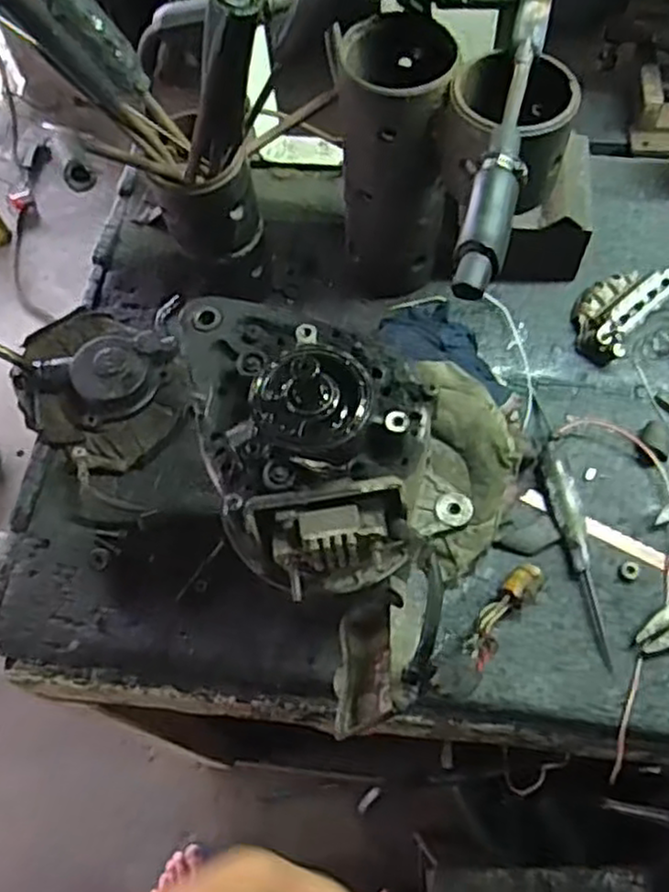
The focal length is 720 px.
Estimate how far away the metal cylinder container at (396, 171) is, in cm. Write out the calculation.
Edges: (400, 11), (386, 297)
Real size parallel to the image plane ≈ 24.6 cm
Size in the image = √((400 − 386)² + (297 − 11)²) = 286 px
Depth = focal length × real size ÷ size in the image = 720 × 24.6 ÷ 286 = 61.9 cm
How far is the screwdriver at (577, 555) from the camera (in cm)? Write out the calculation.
Edges: (541, 450), (612, 664)
Real size parallel to the image plane ≈ 18.1 cm
Size in the image = √((612 − 541)² + (664 − 450)²) = 225 px
Depth = focal length × real size ÷ size in the image = 720 × 18.1 ÷ 225 = 57.9 cm
